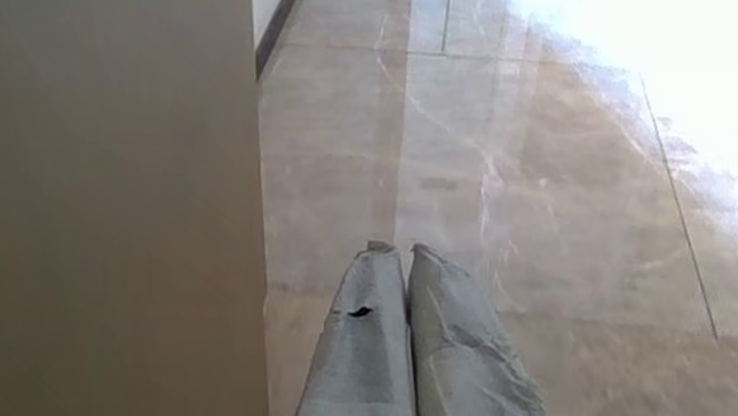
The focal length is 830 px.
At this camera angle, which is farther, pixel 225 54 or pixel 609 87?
pixel 609 87

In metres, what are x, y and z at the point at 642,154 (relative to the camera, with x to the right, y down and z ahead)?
(0.479, -0.089, 1.505)

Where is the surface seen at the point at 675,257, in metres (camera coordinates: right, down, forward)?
(0.456, 0.077, 1.259)

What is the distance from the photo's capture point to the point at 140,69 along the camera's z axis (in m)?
0.454

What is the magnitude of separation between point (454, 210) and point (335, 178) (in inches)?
8.23

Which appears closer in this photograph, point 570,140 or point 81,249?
point 81,249

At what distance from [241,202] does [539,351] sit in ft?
1.682

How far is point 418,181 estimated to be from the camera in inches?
55.33

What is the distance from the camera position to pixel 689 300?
1.175 meters

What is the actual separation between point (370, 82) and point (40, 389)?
4.614ft

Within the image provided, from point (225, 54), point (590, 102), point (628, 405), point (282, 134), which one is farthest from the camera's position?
point (590, 102)

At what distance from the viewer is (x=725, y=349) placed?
109.8 cm

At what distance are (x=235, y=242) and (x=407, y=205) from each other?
2.153ft

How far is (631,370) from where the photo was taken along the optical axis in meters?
1.053

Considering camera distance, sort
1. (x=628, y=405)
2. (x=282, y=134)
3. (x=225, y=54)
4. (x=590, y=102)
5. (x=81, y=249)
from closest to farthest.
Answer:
(x=81, y=249) → (x=225, y=54) → (x=628, y=405) → (x=282, y=134) → (x=590, y=102)

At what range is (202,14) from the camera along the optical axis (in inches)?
22.54

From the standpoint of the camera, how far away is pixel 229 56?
2.161 feet

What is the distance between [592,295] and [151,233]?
826mm

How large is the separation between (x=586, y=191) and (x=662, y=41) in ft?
2.228

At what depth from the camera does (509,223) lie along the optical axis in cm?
131.7

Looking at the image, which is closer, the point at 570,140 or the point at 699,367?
the point at 699,367

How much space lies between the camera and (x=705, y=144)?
5.075 ft

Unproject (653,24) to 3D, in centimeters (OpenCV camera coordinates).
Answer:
(64.9, -41.2, 199.9)
